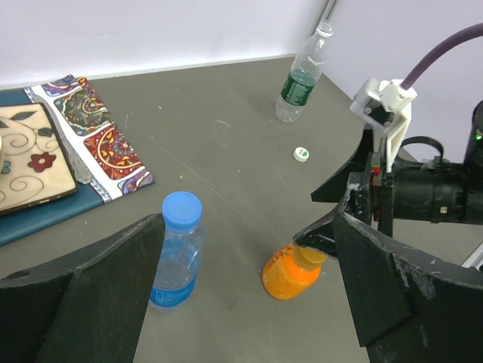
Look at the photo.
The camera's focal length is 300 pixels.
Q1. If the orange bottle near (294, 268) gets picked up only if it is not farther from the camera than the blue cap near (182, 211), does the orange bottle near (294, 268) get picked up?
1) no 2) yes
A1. 1)

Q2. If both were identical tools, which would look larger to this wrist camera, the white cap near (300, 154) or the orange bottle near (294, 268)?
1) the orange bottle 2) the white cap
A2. 1)

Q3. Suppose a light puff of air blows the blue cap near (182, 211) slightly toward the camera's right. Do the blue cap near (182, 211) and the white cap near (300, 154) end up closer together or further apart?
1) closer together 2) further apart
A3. 1)

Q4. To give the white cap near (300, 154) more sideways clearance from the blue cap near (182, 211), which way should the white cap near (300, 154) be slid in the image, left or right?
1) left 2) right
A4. 2)

